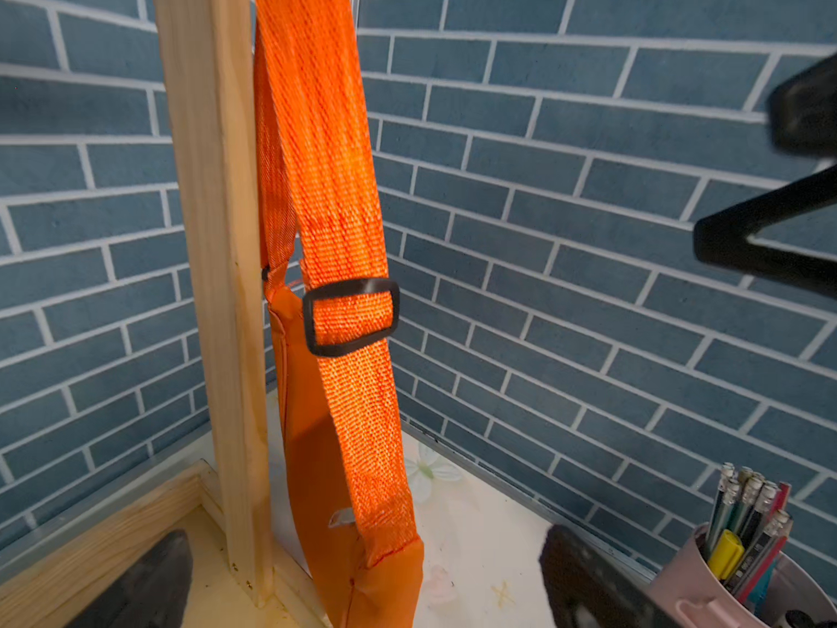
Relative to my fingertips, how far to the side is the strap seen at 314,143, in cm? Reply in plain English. Measured left/right from the fingertips, the strap seen at 314,143 sits 1.4 centimeters to the left.
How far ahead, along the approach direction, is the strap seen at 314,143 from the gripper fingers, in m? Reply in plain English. To be level with the strap seen at 314,143, the gripper must still advance 0.047 meters.
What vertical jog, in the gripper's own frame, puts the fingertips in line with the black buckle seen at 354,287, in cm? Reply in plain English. The up/down offset of the black buckle seen at 354,287 from the tool axis, in the gripper's own frame, is 4.8 centimeters up.
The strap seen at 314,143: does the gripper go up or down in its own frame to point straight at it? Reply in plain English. In the gripper's own frame, the vertical direction toward the strap seen at 314,143 is up.
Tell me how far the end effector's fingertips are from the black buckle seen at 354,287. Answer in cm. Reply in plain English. Distance from the claw tips to the black buckle seen at 354,287 is estimated at 6.1 centimeters.
